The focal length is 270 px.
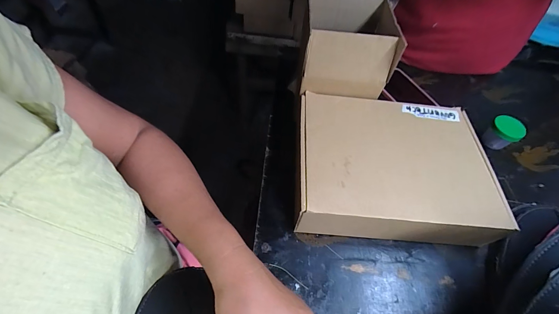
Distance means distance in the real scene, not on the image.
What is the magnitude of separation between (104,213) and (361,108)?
35.5cm

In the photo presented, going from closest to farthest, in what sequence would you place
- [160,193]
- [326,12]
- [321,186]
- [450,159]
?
1. [160,193]
2. [321,186]
3. [450,159]
4. [326,12]

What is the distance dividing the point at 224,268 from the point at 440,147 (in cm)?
34.8

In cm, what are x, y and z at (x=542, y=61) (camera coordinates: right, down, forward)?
(85.8, -31.3, 86.9)

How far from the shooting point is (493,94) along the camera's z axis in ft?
1.883

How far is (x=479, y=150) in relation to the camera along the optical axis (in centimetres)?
39.5

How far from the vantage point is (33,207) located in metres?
0.161

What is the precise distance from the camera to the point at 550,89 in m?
0.601

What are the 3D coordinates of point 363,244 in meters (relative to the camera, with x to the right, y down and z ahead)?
(0.119, 0.124, 0.375)

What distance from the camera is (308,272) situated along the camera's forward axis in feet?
1.138

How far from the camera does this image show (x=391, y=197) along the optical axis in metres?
0.338

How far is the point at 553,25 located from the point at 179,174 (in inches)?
47.28

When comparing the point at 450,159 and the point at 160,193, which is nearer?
the point at 160,193

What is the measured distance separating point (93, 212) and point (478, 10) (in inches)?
24.20

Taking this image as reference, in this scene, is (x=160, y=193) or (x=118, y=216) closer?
(x=118, y=216)

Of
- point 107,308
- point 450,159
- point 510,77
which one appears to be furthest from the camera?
point 510,77

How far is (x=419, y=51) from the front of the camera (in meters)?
0.562

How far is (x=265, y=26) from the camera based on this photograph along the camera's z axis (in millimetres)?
1037

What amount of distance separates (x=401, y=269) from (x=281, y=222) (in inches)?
6.82

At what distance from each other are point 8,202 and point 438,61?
68.4 cm

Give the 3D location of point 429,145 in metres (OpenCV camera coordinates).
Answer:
(0.221, -0.017, 0.391)

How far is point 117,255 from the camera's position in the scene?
0.203 metres

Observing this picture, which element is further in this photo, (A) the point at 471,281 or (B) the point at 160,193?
(A) the point at 471,281
